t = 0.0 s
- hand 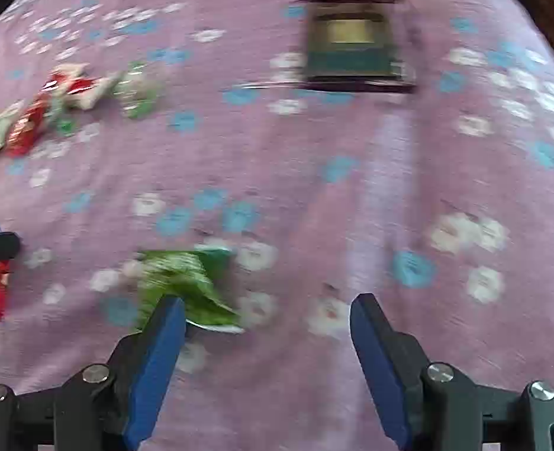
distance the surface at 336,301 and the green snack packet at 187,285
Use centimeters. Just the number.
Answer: 7.2
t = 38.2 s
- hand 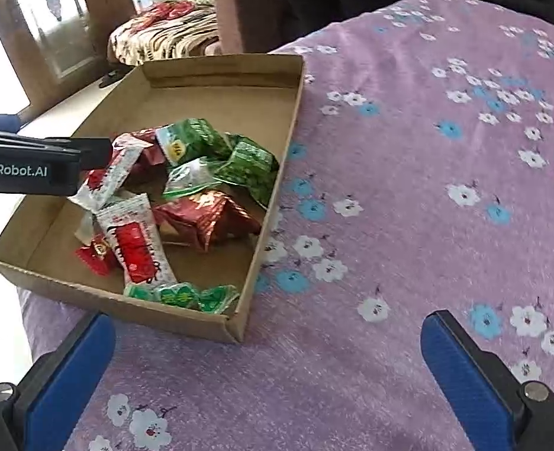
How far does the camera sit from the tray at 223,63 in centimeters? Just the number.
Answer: 37.7
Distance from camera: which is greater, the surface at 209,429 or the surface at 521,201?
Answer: surface at 521,201
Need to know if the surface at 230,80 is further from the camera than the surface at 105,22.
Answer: No
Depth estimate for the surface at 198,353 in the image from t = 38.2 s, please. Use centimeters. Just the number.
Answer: 20.1
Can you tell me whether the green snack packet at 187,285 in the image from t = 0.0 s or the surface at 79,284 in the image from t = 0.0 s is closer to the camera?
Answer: green snack packet at 187,285 in the image from t = 0.0 s
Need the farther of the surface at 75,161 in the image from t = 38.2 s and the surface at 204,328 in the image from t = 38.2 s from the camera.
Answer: surface at 204,328 in the image from t = 38.2 s
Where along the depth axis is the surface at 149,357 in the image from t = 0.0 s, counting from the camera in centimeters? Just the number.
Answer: 8.4
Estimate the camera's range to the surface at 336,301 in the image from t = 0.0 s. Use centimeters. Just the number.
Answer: 17.4
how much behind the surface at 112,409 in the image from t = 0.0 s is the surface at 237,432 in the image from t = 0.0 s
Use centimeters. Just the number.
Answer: 8.2
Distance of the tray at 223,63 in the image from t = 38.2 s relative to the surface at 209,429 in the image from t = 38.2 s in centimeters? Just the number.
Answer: 35.7
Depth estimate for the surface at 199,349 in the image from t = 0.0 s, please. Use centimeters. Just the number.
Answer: 17.5
